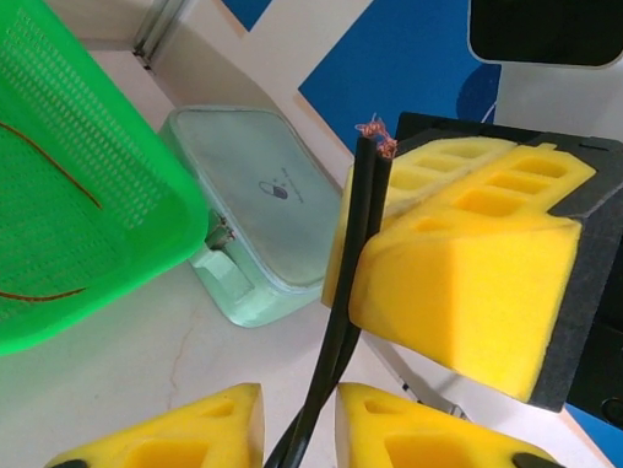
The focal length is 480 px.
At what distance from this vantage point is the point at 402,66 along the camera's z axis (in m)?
0.608

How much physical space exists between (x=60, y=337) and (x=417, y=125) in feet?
1.175

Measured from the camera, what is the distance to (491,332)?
0.273ft

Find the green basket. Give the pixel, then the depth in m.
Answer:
[142, 181], 0.464 m

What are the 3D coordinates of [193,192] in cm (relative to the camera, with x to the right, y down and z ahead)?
(-11.2, -4.0, 45.2)

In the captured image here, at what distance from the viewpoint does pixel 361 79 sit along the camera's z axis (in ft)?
2.084

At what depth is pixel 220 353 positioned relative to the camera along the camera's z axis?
48.8 centimetres

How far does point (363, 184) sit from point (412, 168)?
37 millimetres

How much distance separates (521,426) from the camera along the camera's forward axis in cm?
67.7

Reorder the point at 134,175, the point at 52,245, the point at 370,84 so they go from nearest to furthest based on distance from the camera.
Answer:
the point at 52,245 → the point at 134,175 → the point at 370,84

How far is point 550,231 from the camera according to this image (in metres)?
0.080

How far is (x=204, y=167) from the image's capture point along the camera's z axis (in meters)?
0.496

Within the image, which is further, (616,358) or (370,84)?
(370,84)

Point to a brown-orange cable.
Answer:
(33, 144)

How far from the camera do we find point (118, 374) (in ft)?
1.331

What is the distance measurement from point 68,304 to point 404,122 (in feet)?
0.854

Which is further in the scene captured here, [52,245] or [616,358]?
[52,245]

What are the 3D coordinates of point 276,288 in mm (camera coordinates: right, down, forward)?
(-35, 53, 477)

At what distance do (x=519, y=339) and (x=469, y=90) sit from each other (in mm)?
554
